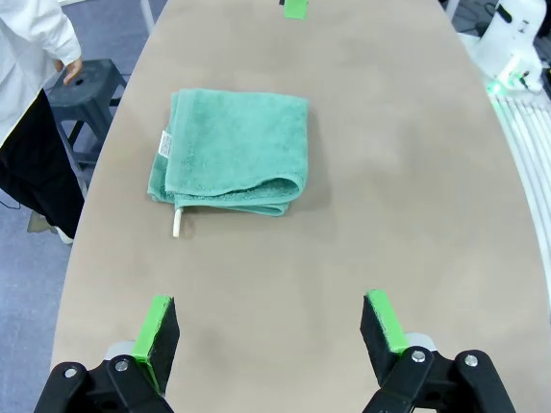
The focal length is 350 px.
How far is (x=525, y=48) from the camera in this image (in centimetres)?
61.0

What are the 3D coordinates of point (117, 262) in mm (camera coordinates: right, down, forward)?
(-179, 64, 366)

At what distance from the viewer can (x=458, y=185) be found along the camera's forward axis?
16.31 inches

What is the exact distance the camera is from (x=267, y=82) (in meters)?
0.495

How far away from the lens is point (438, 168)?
0.427 m

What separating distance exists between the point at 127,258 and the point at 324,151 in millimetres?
273

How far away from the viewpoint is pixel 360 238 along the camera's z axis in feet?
1.251

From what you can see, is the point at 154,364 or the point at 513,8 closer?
the point at 154,364

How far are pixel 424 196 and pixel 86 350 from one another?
1.428ft

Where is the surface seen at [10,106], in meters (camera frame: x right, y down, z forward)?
(-0.568, -0.217, 0.571)

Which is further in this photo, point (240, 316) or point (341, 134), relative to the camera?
point (341, 134)

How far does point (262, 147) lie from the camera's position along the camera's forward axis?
41.7cm

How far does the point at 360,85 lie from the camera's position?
1.624ft

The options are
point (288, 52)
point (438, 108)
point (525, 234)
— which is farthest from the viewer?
point (288, 52)

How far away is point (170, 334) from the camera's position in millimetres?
119

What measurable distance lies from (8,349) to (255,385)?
1.442m

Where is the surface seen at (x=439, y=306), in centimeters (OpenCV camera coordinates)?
(18.1, 11.0, 34.3)

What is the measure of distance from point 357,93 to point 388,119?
0.062 meters

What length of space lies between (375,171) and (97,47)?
2.246 meters

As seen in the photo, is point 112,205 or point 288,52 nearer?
point 112,205

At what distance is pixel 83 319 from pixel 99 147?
1400mm

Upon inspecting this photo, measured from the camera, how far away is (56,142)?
79.4 cm

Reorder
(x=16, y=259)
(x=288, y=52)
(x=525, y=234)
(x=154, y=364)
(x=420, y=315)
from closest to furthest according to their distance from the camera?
(x=154, y=364), (x=420, y=315), (x=525, y=234), (x=288, y=52), (x=16, y=259)
